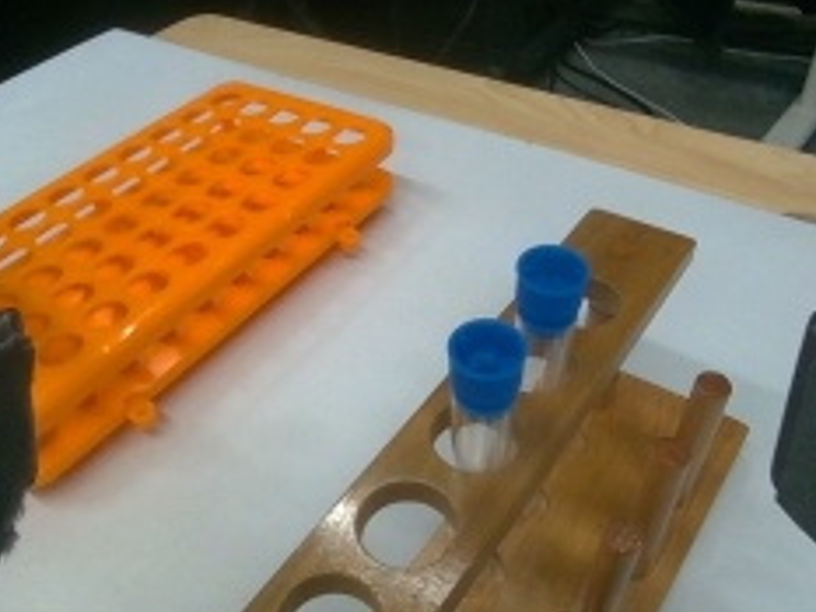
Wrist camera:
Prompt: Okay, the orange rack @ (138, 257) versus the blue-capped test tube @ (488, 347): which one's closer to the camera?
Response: The blue-capped test tube is closer.

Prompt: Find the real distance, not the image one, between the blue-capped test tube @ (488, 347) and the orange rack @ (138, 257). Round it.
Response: Estimated: 8 in.

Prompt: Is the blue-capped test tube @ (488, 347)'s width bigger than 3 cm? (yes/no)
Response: no

